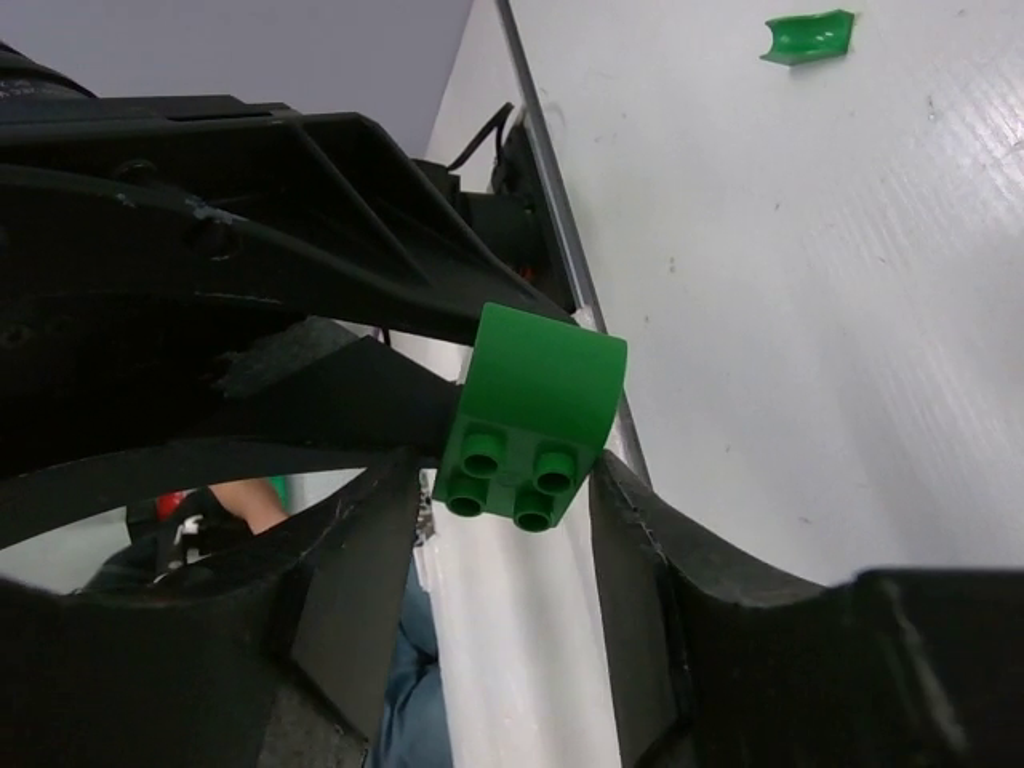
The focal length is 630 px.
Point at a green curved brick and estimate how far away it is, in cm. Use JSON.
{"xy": [536, 400], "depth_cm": 12.6}
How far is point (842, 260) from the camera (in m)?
0.267
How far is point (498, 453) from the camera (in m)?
0.131
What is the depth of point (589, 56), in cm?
45.8
